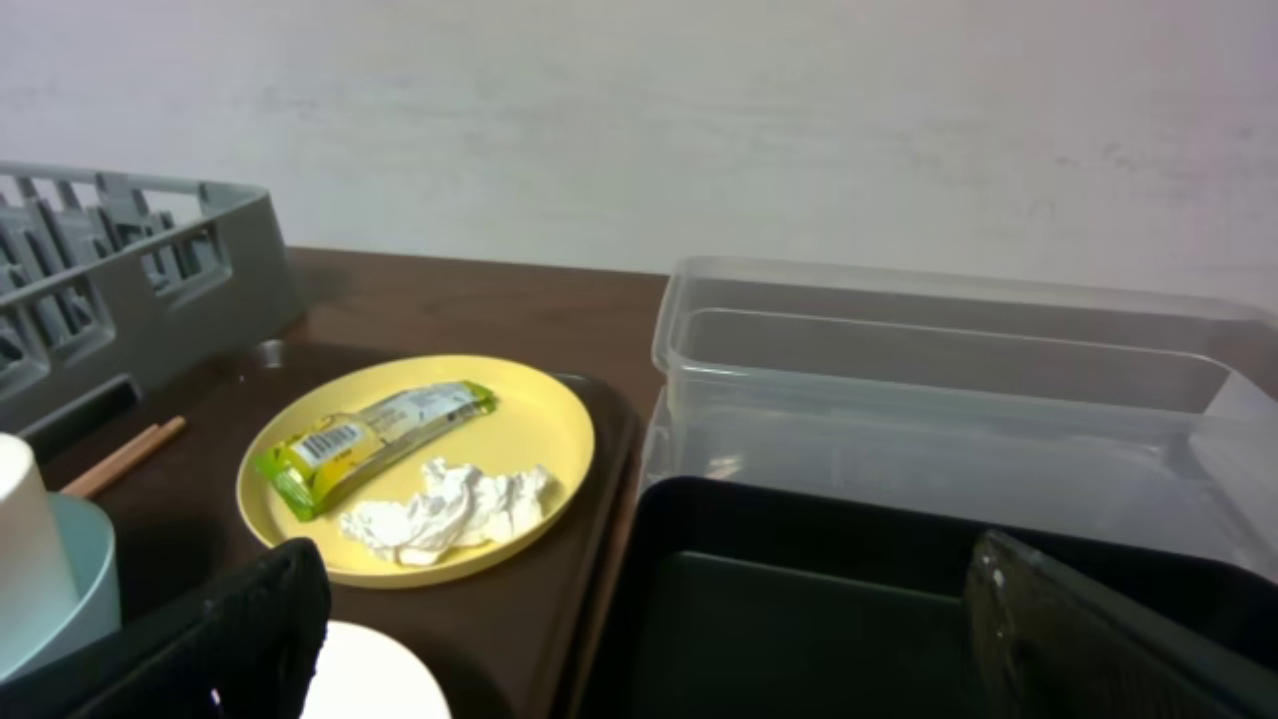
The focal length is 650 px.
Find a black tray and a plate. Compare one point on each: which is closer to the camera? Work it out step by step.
Black tray: at (787, 616), depth ≈ 29.1 cm
Plate: at (540, 432), depth ≈ 39.0 cm
Compare the depths: 29.1 < 39.0
Closer to the camera: black tray
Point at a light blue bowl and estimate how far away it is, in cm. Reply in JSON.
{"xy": [90, 622], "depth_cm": 23.9}
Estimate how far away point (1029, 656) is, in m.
0.08
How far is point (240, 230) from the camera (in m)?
0.46
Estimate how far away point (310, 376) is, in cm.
44.4
